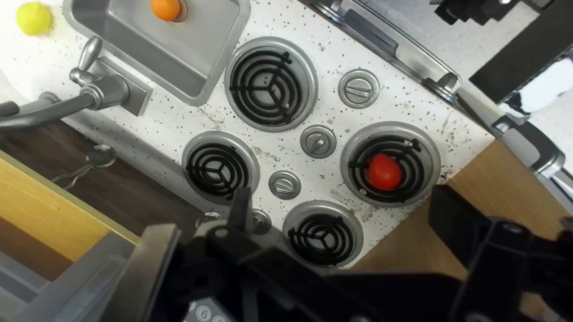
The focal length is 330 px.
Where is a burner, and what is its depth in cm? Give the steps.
Location: (271, 83)
Edges: (266, 37), (277, 131)
Span in pixels = sqrt((277 - 266)^2 + (131 - 37)^2) = 95 px
True span ≈ 13.3 cm
Distance = focal length * true span / span in pixels = 330 * 13.3 / 95 = 46.2 cm
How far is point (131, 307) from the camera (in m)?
0.078
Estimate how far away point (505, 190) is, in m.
0.353
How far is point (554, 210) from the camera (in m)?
0.289
